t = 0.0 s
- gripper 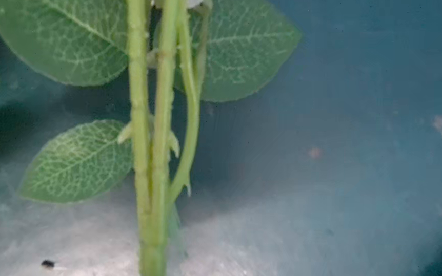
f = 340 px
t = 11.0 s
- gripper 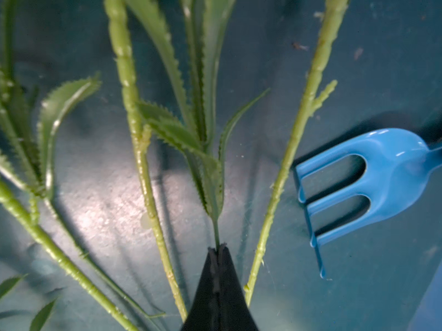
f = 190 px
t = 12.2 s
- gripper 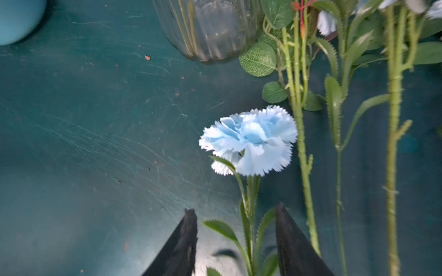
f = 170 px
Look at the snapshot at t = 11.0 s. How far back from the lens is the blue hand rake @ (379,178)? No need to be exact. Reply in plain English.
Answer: It's about 5 inches away.
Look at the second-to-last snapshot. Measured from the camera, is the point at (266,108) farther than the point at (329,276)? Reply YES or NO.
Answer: NO
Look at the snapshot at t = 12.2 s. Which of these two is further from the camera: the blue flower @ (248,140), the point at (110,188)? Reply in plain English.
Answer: The point at (110,188).
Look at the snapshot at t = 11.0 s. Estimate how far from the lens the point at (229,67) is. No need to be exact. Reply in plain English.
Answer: It's roughly 3 inches from the lens.
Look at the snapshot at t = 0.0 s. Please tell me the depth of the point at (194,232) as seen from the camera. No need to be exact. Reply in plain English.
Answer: About 5 inches from the camera.
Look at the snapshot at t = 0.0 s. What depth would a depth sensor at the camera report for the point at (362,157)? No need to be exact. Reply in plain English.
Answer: Looks like 5 inches.
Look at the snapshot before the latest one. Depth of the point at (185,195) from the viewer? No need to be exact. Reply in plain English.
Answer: The camera is 4 inches from the point at (185,195).
